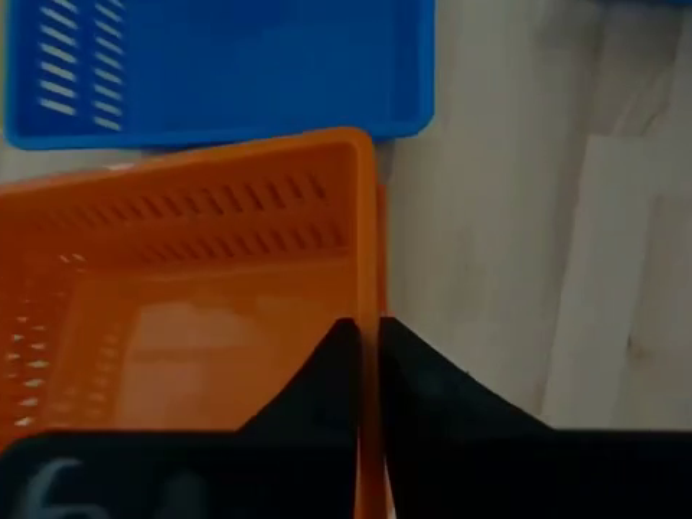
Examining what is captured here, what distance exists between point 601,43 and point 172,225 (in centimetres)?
31.7

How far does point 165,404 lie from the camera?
0.543ft

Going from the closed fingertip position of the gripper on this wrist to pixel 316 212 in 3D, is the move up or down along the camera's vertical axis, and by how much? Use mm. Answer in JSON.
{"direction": "up", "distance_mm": 35}

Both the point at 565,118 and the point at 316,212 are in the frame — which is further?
the point at 565,118

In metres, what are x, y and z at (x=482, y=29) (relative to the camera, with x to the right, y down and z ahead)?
(0.096, -0.163, 0.335)

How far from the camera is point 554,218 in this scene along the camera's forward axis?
12.83 inches

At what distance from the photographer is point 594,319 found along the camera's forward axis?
0.322m

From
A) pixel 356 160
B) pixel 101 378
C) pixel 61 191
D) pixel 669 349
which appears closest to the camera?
pixel 356 160

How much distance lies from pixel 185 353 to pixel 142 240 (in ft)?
0.146

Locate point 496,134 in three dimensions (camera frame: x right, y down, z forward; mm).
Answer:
(106, -88, 332)

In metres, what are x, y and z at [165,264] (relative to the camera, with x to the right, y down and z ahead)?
(-0.070, 0.002, 0.178)

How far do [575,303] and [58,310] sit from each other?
0.307 metres

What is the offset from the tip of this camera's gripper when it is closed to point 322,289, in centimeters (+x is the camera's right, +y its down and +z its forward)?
(-1.5, -1.0, 5.7)

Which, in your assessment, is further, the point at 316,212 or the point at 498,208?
the point at 498,208

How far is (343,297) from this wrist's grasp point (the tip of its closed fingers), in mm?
55

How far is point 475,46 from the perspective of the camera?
33.5 cm

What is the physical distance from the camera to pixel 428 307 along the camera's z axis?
33.8cm

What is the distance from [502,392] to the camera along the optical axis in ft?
1.083

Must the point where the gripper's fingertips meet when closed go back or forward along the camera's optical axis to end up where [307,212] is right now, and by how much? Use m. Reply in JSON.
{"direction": "forward", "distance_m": 0.038}

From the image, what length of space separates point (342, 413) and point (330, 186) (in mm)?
85

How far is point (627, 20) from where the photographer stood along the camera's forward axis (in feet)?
1.053

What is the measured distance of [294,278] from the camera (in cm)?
17.1

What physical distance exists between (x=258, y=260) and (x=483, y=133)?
8.87 inches

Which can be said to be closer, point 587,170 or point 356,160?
point 356,160

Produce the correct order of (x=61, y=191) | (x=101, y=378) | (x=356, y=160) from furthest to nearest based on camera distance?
(x=101, y=378) → (x=61, y=191) → (x=356, y=160)

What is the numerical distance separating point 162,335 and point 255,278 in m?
0.042

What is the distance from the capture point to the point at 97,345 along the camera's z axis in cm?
17.9
